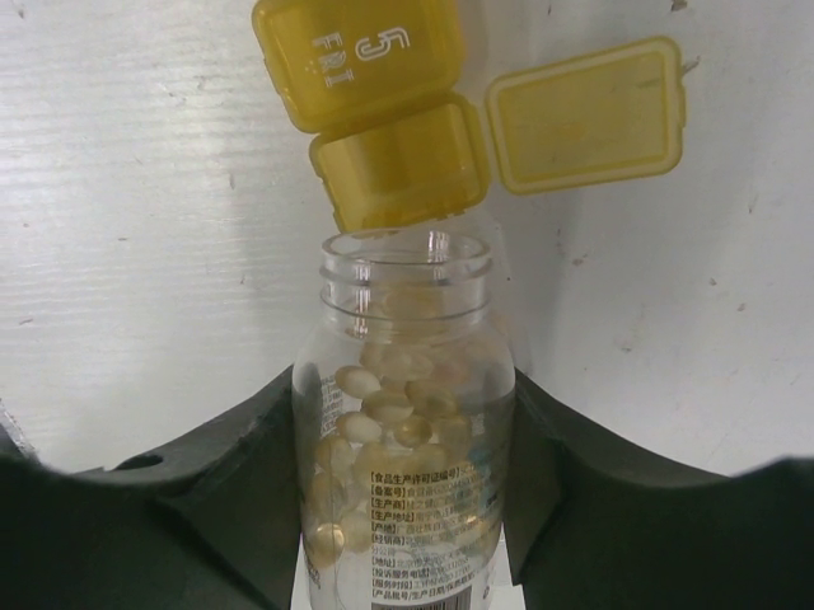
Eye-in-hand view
(1) How far should the jaws open to grab the lid-open yellow container at x=397, y=163 in cm? Answer in a sentence.
Solution: Measured across, the lid-open yellow container at x=397, y=163 comes to 2.6 cm.
(2) How far does the lid-open yellow container at x=397, y=163 lie from the point of view of this shot in cm? Answer in a sentence.
Solution: The distance from the camera to the lid-open yellow container at x=397, y=163 is 12.0 cm.
(3) What would the lid-open yellow container at x=397, y=163 measure tip to tip in cm? Answer in a sentence.
Solution: At its longest, the lid-open yellow container at x=397, y=163 measures roughly 4.0 cm.
